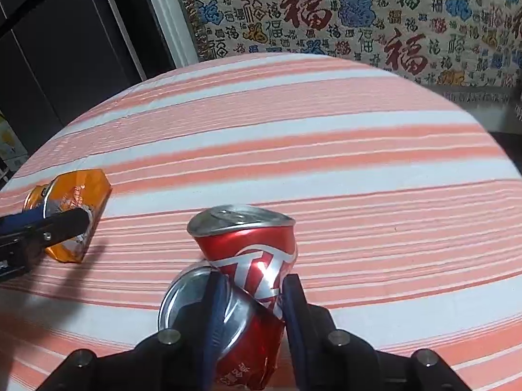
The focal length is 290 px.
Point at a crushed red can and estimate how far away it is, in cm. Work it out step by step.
Pixel: (248, 242)
Opposite edges: (229, 276), (277, 212)
Size in the image = √((277 - 229)² + (276 - 212)²) = 80 px
Physical size ≈ 3.4 cm
Distance = focal length × physical size / size in the image = 290 × 3.4 / 80 = 12.3 cm
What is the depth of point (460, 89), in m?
0.638
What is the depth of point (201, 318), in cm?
8.5
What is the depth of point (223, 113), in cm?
32.7
